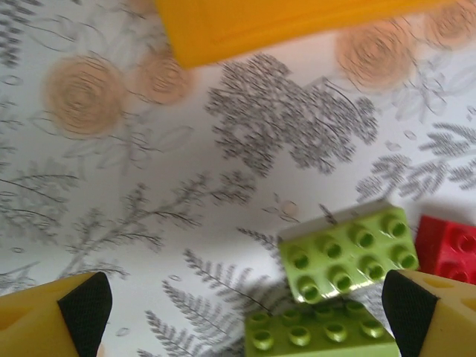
### If someone looked at this image through the back of the sheet, on which side of the lime green brick @ (x=336, y=260) would they see the small red studded plastic brick @ (x=445, y=243), left or right?
Left

### Does the lime green brick @ (x=336, y=260) come before or after the image centre in a right-to-left scan?
Before

### Imagine wiping the image blank with a sideways stroke beginning at the left border. Does the small red studded plastic brick @ (x=445, y=243) vanish ahead of the centre point?
No

